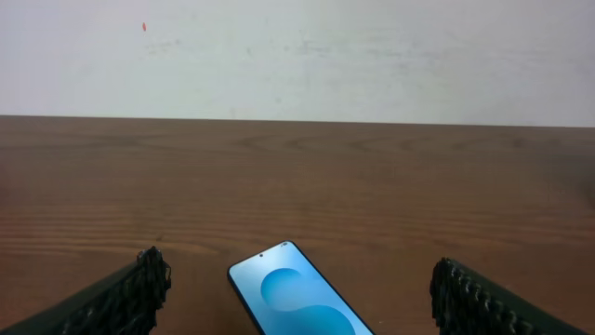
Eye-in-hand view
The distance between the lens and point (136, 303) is 8.1 cm.
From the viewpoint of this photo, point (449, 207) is 40.4 cm away.
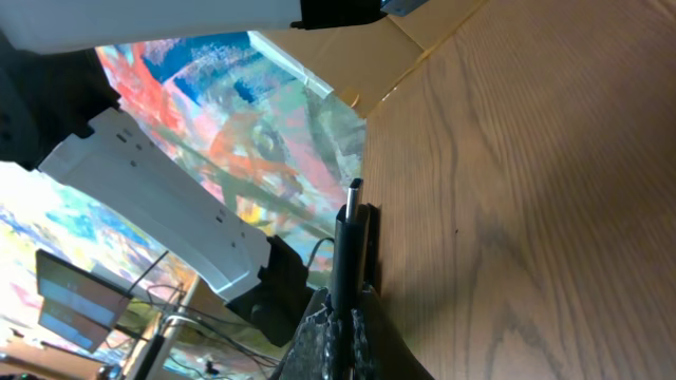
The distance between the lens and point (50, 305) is 152.3 cm.
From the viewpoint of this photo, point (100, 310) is 148.4 cm away.
